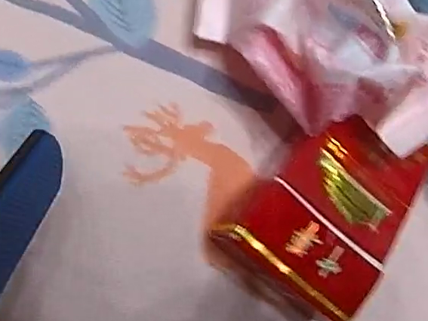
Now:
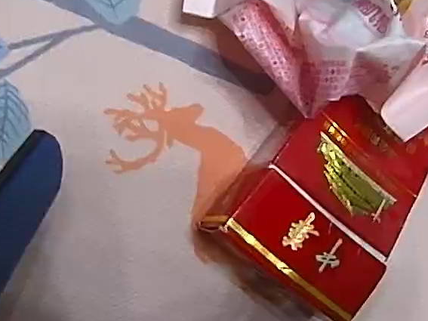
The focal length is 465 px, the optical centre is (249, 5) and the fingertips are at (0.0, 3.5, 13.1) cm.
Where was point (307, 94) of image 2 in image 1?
[310, 114]
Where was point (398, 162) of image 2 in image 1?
[393, 177]
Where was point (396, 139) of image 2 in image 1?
[392, 156]
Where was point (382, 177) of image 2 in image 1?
[378, 191]
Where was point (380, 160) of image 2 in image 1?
[376, 175]
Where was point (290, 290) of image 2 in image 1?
[293, 293]
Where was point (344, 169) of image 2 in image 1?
[343, 182]
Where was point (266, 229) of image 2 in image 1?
[271, 237]
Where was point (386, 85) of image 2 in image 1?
[383, 106]
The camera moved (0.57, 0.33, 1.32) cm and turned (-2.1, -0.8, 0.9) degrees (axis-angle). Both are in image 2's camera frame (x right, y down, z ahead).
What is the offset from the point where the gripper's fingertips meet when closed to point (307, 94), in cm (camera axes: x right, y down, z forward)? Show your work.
In image 1: (310, 114)
Lens distortion: small
With the camera's turn undone = (310, 114) rotated by (2.1, 0.8, -0.9) degrees = (318, 95)
Parallax in x = 318 - 307 = 11 px
Pixels from centre = 318 - 249 = 69 px
Depth = (focal length · move right - pixels from centre · move ahead) / parallax = (465 · 0.57 - 69 · 1.32) / 11 = (265.05 - 91.08) / 11 = 173.97 / 11 = 15.8 cm
Right of the camera = (x - centre x) · depth / focal length = (307 - 249) · 15.8 / 465 = 2.0 cm
Down from the camera = (y - centre y) · depth / focal length = (94 - 5) · 15.8 / 465 = 3.0 cm
From the fingertips = (right, down, depth) - fingertips = (2.0, 3.0, 15.8) - (0.0, 3.5, 13.1) = (2.0, -0.5, 2.7) cm
Would closing now pinch that exact spot? no
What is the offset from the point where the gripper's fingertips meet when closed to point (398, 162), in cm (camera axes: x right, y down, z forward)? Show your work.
In image 1: (393, 177)
Lens distortion: too large to triangulate
Depth ≈ 15.8 cm
Right of the camera ≈ 5.5 cm
Down from the camera ≈ 5.8 cm
From the fingertips = (right, down, depth) - fingertips = (5.5, 5.8, 15.8) - (0.0, 3.5, 13.1) = (5.5, 2.3, 2.7) cm
Would closing now pinch that exact spot? no
